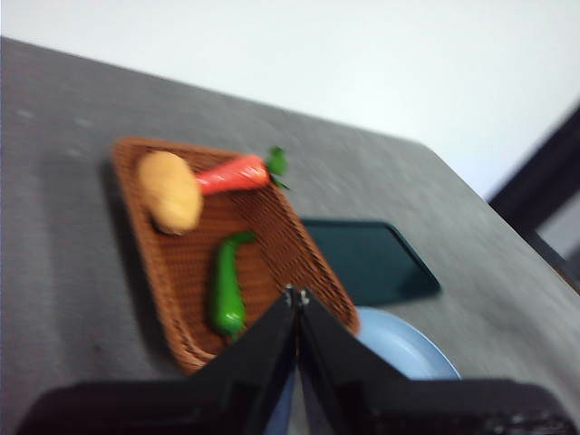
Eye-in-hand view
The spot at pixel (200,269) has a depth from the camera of 0.427 metres.
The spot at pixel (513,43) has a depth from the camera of 1.072 metres.
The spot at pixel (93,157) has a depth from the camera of 0.493 metres.
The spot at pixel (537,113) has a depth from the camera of 1.381 metres.
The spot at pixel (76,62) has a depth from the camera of 0.633 metres.
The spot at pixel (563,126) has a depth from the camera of 1.501 metres.
